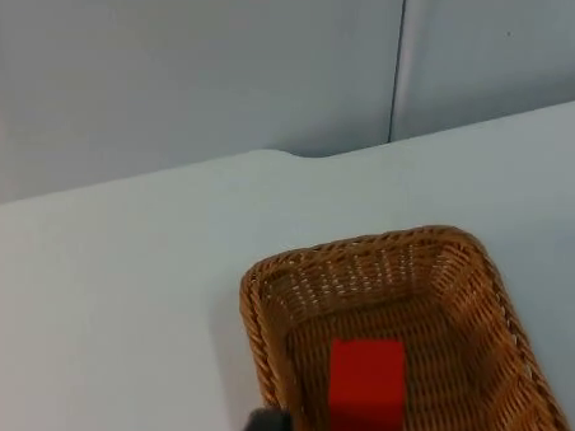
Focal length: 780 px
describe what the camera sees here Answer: A brown woven basket with a red block in it sits on a white surface, with a grey wall or panel behind.
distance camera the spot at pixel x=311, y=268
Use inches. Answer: approximately 23.0 inches
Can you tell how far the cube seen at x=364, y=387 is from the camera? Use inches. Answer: approximately 19.9 inches
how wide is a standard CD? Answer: A standard CD is 12 cm across.
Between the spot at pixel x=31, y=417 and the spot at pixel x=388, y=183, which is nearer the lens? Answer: the spot at pixel x=31, y=417
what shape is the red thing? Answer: Boxy, like a block
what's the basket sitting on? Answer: A flat white surface
